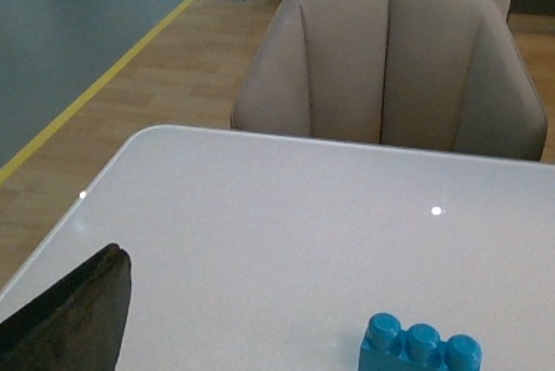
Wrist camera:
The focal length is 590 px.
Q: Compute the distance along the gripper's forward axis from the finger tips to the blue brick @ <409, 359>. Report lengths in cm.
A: 23.5 cm.
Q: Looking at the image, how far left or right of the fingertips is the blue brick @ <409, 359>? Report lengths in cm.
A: 6.5 cm right.
